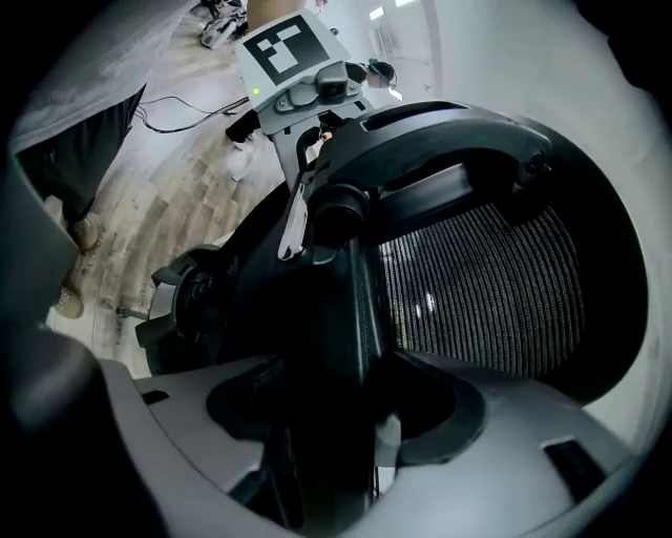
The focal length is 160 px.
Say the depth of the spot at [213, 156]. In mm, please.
1175 millimetres.
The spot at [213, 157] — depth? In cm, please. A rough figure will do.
118 centimetres.
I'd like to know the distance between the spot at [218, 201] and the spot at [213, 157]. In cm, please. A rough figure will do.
52 centimetres.
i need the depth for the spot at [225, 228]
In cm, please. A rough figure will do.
129 centimetres.
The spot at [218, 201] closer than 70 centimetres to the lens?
No.
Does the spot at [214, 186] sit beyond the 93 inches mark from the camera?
No.
